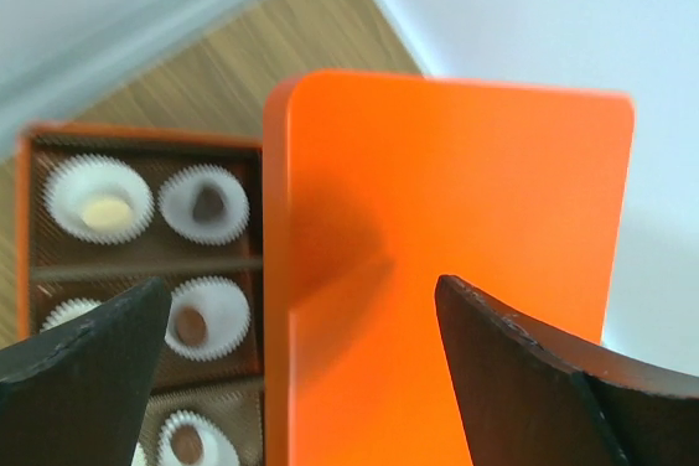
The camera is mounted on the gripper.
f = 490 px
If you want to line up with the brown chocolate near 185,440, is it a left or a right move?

Left, I think.

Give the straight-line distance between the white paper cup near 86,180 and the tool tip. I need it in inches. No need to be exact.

Around 12 in, I'd say.

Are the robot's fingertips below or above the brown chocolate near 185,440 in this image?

In the image, the robot's fingertips are above the brown chocolate near 185,440.

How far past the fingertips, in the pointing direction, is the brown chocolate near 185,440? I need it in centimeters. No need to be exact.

I'd say 4 cm.

